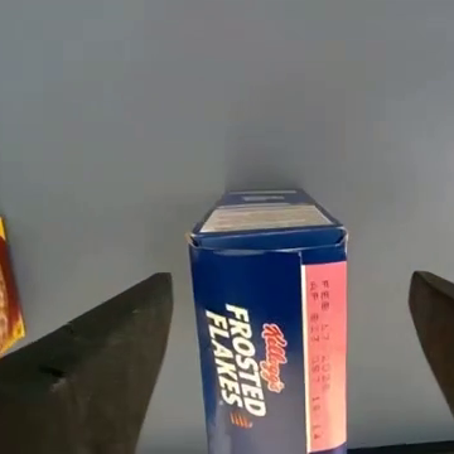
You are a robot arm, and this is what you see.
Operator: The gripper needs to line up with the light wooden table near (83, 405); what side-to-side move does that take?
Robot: This photo doesn't show any light wooden table.
Operator: Find a blue cereal box. Give the pixel, then the depth in millimeters.
Robot: (269, 322), 107 mm
